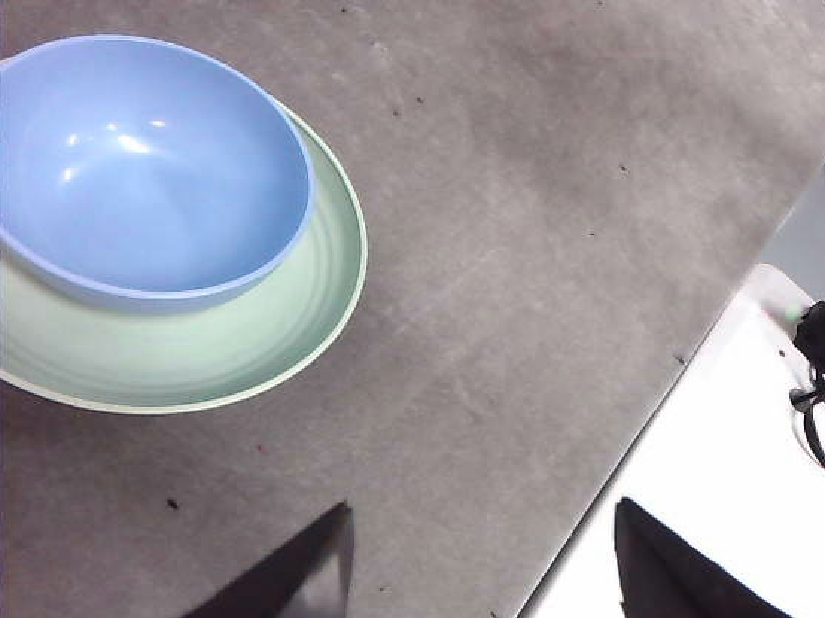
(1) Suppose a fan blew on the green plate at pixel <66, 350> from the side that faces the centre of the picture. Which way would it get pushed, right or left?
Solution: Left
(2) Does a rightward nudge carry the green plate at pixel <66, 350> toward the centre or away from the centre of the image?
Solution: Toward the centre
